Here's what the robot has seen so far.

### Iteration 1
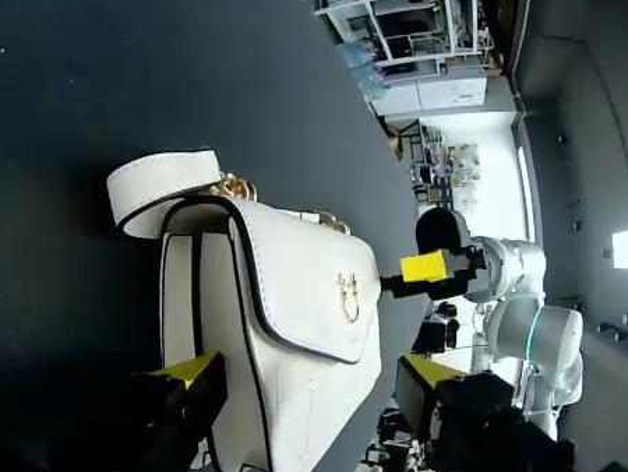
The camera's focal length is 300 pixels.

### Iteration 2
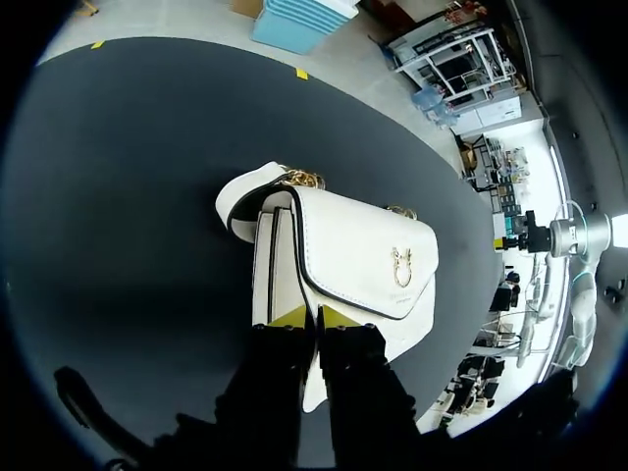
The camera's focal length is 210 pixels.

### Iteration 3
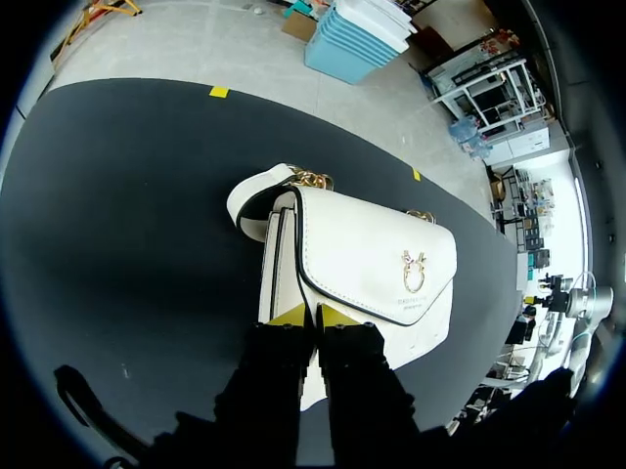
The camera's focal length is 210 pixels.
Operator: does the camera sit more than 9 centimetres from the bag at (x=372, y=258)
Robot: Yes
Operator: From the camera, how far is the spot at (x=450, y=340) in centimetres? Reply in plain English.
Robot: Close to 28.9 centimetres.
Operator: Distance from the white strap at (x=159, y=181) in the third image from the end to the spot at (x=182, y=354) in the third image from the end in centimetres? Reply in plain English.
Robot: 7.7 centimetres
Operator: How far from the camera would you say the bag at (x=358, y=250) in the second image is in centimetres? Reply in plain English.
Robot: That's 13.2 centimetres.
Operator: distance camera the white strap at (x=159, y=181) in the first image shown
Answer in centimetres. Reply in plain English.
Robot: 9.8 centimetres.
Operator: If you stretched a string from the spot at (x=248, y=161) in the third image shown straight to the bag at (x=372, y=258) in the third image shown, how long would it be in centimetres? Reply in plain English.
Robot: 12.1 centimetres or so.
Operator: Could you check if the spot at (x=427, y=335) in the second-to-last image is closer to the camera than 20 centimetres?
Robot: No
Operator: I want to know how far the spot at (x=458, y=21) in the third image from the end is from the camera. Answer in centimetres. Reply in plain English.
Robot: Looks like 265.3 centimetres.
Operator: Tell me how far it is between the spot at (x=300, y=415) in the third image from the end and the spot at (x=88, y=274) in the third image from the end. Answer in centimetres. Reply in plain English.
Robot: They're about 11.2 centimetres apart.
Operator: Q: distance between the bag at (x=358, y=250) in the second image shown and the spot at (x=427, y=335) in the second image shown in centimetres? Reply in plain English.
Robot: My estimate is 31.3 centimetres.
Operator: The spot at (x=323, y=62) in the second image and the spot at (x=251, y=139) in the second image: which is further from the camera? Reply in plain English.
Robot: The more distant is the spot at (x=323, y=62) in the second image.
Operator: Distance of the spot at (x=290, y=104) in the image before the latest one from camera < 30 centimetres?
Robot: Yes
